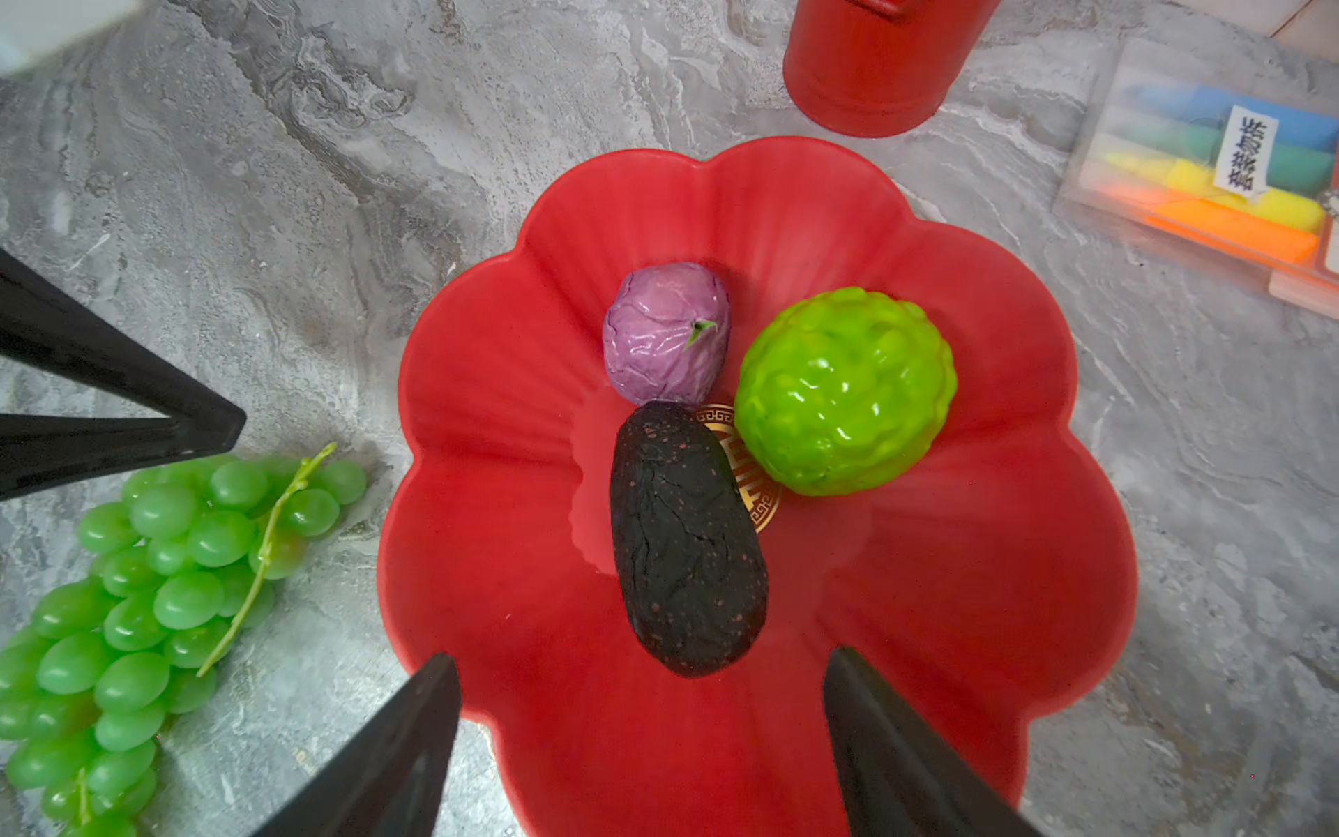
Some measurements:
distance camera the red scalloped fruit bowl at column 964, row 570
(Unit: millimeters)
172 mm or so.
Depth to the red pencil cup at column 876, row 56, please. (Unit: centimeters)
It's about 21.7 cm away.
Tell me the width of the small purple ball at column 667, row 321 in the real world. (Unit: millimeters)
48 mm wide.
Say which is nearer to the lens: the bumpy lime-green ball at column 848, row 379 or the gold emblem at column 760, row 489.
It looks like the bumpy lime-green ball is nearer.
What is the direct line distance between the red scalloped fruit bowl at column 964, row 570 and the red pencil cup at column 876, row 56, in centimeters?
They're about 21.4 cm apart.
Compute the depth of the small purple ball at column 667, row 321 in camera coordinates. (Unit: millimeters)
It's 174 mm away.
